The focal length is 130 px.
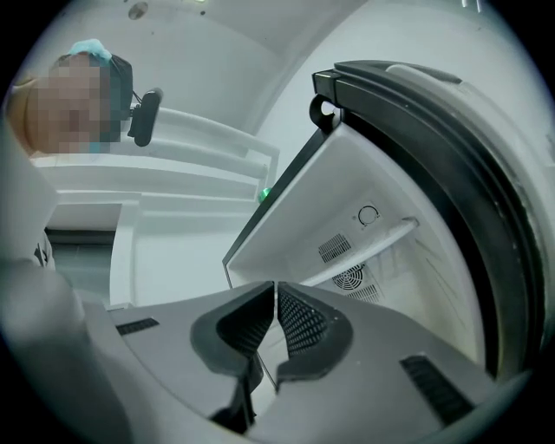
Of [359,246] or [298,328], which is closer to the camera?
[298,328]

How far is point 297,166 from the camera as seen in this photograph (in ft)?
0.499

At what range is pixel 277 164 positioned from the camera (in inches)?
41.02

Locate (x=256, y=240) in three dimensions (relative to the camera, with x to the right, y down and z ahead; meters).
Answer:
(-0.042, 0.040, 0.247)

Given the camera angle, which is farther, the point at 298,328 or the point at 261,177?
the point at 261,177

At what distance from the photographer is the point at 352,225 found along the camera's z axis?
292 mm

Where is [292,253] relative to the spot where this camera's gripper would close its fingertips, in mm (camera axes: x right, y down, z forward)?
(55, 61, 322)

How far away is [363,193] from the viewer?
25.9 centimetres

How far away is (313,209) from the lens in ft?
0.764

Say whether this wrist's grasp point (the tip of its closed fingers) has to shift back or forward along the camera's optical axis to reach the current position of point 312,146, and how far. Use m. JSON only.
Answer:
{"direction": "forward", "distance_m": 0.028}

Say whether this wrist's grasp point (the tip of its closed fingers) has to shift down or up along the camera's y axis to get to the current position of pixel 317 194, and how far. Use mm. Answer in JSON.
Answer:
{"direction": "up", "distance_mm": 91}

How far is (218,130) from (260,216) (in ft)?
2.570

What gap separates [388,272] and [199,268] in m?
0.819

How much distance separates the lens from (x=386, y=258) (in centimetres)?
23.1

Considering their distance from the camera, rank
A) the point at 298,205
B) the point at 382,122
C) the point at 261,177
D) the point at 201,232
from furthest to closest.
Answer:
the point at 261,177 > the point at 201,232 > the point at 298,205 > the point at 382,122

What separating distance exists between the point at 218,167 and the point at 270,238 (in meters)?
0.870

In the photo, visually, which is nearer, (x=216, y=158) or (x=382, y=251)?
(x=382, y=251)

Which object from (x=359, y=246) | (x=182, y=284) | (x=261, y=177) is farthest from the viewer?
(x=261, y=177)

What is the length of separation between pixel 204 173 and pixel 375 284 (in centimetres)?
115.0

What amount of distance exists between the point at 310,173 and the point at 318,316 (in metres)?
0.140

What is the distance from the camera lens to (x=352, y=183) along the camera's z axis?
0.204 metres

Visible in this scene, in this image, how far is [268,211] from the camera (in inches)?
7.64

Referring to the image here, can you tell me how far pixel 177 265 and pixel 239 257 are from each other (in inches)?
22.27

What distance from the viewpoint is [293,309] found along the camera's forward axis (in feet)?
0.262

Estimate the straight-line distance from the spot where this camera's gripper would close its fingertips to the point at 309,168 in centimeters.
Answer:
12.5

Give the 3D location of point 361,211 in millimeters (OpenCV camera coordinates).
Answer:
(193, -20, 274)

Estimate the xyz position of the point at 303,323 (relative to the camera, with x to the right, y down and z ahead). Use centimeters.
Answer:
(1.6, 6.7, 7.1)
